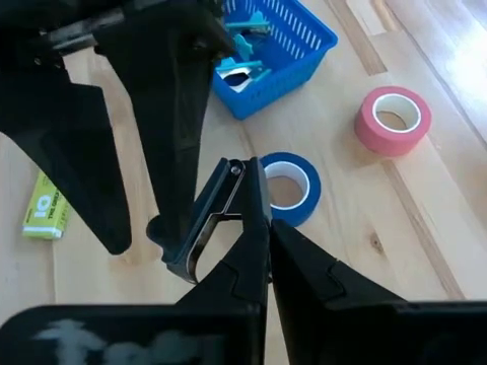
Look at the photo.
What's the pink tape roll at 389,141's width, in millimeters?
Looks like 57 mm.
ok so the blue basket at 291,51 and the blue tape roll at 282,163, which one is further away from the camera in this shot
The blue basket, it's more distant.
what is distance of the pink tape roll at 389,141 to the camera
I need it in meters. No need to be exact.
0.29 m.
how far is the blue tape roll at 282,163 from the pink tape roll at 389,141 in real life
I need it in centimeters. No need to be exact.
Roughly 10 cm in a straight line.
